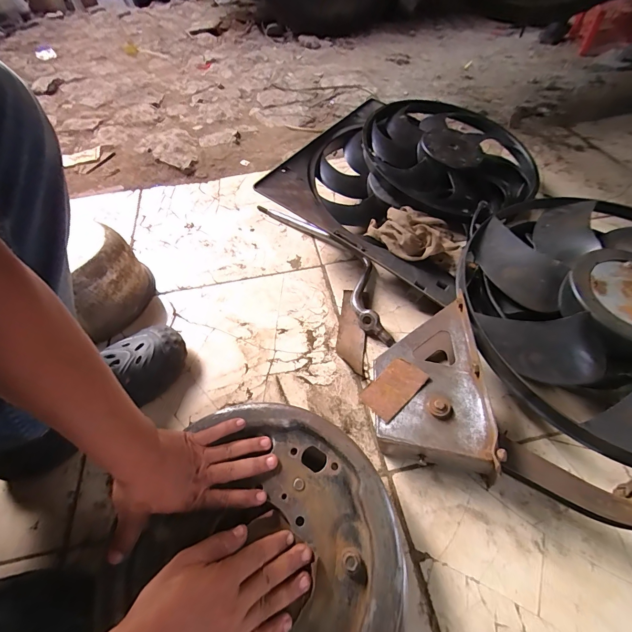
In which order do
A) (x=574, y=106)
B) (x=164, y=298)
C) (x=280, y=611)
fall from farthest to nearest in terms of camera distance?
(x=574, y=106), (x=164, y=298), (x=280, y=611)

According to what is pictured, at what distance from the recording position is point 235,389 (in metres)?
0.528

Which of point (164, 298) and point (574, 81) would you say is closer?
point (164, 298)

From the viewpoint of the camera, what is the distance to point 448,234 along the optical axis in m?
0.619

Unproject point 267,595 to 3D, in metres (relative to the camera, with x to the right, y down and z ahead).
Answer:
(-0.045, 0.259, 0.317)

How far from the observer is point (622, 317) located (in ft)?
1.437

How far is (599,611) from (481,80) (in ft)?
4.243

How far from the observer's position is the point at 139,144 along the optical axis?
0.964 m

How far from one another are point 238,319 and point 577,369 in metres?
0.502

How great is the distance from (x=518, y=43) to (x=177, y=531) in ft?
5.068

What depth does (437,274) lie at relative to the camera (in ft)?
1.894

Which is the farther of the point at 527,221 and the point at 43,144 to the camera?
the point at 527,221

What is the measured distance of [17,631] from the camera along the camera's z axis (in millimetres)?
322

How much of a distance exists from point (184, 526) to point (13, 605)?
161 mm

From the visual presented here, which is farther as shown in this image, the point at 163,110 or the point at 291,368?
the point at 163,110

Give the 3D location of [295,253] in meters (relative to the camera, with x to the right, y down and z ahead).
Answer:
(-0.042, -0.129, 0.704)

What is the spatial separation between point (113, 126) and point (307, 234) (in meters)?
0.773

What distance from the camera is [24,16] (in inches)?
65.26

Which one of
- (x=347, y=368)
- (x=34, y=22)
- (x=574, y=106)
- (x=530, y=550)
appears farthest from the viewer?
(x=34, y=22)

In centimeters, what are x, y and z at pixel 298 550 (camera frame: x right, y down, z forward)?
(-1.8, 23.5, 34.4)

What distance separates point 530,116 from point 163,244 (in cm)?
96.3

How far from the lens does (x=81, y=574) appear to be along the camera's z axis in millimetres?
385

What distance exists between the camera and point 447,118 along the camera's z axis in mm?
747
